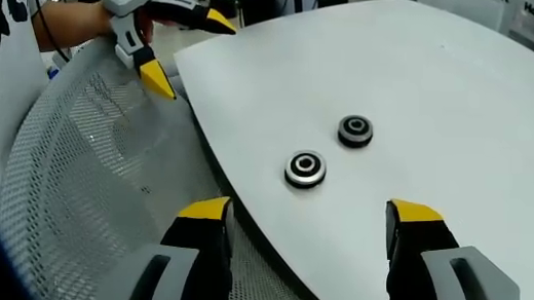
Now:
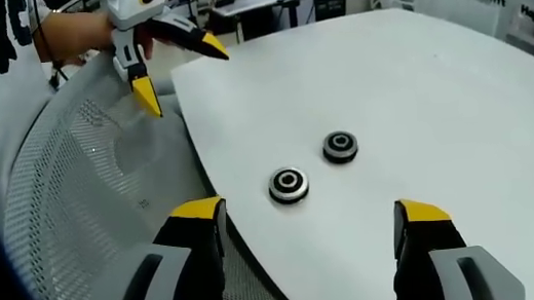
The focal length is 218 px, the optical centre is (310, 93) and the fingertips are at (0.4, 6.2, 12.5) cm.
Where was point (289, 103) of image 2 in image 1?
[299, 86]
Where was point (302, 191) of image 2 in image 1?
[320, 175]
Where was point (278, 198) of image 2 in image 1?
[295, 183]
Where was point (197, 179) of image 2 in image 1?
[204, 163]
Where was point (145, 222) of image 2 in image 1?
[149, 209]
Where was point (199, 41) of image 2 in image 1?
[203, 18]
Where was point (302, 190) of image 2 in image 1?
[319, 174]
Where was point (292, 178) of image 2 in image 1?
[309, 161]
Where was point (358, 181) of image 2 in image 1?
[374, 166]
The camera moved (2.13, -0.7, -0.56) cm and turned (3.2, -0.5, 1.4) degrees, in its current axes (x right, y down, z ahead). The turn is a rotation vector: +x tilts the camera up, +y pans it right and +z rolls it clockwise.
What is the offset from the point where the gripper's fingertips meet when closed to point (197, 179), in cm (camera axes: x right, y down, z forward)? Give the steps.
Match in image 1: (204, 163)
Lens distortion: too large to triangulate
Depth by eye ≈ 24.6 cm
Right of the camera ≈ -15.1 cm
Down from the camera ≈ 11.5 cm
From the fingertips = (right, down, depth) − fingertips = (-15.1, 11.5, 24.6) − (0.4, 6.2, 12.5) = (-15.5, 5.3, 12.1) cm
If I closed now, would that point be between the fingertips? no
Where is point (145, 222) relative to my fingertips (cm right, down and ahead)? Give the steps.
Match in image 1: (149, 209)
Lens distortion: too large to triangulate
Depth by eye ≈ 14.6 cm
Right of the camera ≈ -17.2 cm
Down from the camera ≈ 13.4 cm
From the fingertips = (right, down, depth) − fingertips = (-17.2, 13.4, 14.6) − (0.4, 6.2, 12.5) = (-17.6, 7.2, 2.1) cm
If I closed now, would that point be between the fingertips? no
